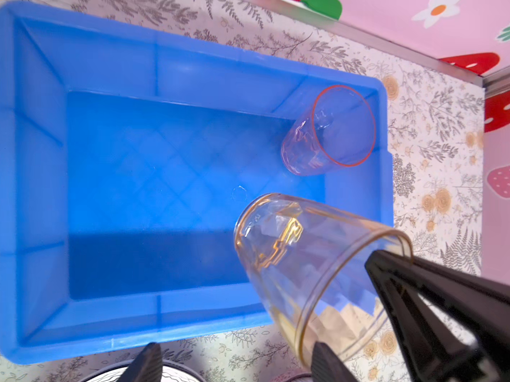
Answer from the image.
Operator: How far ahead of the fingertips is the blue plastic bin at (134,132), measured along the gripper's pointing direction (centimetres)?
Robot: 23.3
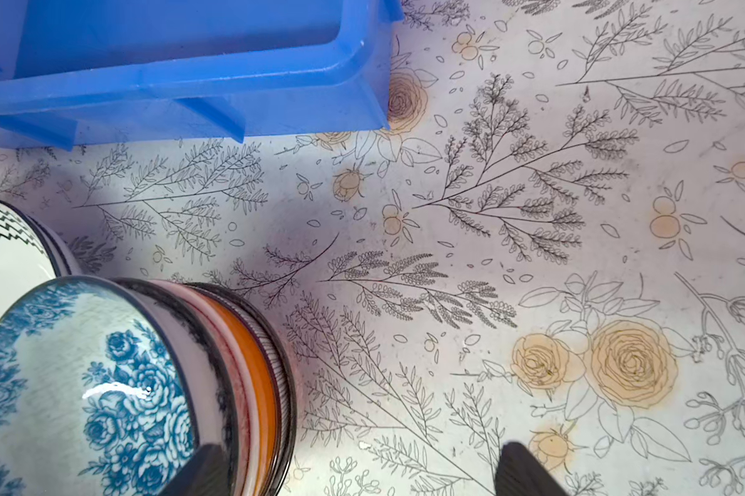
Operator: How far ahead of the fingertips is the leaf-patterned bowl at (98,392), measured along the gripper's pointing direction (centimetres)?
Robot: 8.5
